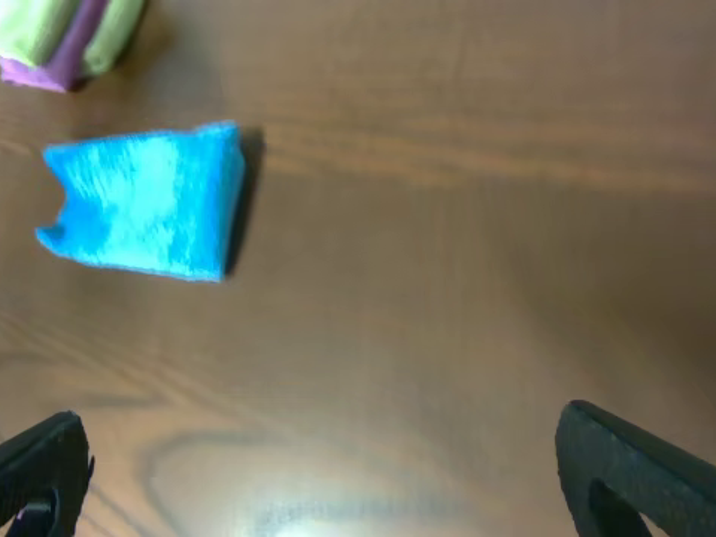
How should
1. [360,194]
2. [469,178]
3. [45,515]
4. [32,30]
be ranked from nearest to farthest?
[45,515], [469,178], [360,194], [32,30]

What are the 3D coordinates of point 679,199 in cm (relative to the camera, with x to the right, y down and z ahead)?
(16.4, -3.6, 26.4)

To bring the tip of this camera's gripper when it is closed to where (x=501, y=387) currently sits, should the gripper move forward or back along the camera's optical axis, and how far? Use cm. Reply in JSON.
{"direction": "forward", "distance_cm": 16.0}

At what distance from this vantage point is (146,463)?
0.983 ft

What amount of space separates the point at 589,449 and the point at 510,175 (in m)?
0.24

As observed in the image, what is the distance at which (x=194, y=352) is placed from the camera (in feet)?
1.05

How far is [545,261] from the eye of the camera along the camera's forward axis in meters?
0.27

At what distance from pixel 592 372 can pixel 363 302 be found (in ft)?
0.41

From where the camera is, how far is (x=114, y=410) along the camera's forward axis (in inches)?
12.68

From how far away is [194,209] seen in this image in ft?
1.06

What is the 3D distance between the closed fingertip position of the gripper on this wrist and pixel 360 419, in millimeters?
183

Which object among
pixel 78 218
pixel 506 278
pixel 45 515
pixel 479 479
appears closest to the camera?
pixel 45 515

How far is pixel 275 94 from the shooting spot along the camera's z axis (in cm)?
39.0

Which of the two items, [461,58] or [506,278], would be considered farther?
[461,58]

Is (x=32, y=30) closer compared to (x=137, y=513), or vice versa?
(x=137, y=513)

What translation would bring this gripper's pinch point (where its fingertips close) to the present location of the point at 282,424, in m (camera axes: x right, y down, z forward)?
(-0.035, 0.057, 0.188)

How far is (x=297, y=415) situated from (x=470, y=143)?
0.654 ft

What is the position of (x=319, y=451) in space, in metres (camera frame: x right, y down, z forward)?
(-0.022, 0.102, 0.270)

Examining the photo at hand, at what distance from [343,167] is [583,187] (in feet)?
0.49

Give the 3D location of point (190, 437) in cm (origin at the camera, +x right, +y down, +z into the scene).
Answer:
(-10.6, 10.7, 29.7)

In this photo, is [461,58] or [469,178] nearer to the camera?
[469,178]

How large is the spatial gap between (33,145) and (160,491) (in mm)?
399

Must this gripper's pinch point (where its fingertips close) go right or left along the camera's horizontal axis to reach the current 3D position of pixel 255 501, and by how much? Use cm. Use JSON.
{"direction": "left", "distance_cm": 4.8}

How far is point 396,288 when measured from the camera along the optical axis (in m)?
0.29

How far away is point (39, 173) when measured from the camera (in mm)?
458

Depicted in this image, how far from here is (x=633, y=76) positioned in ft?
0.98

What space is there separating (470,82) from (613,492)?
30.1 centimetres
